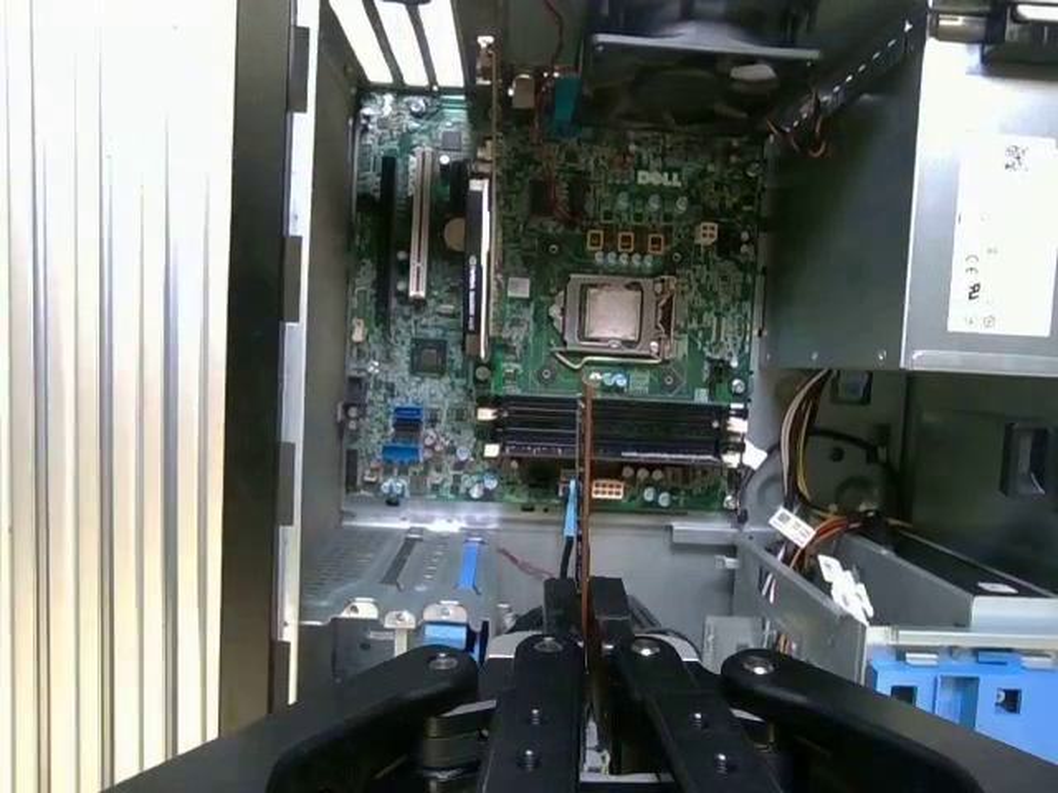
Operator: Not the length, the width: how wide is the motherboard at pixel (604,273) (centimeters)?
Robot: 24.5
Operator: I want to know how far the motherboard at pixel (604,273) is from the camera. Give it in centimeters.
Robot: 39.4
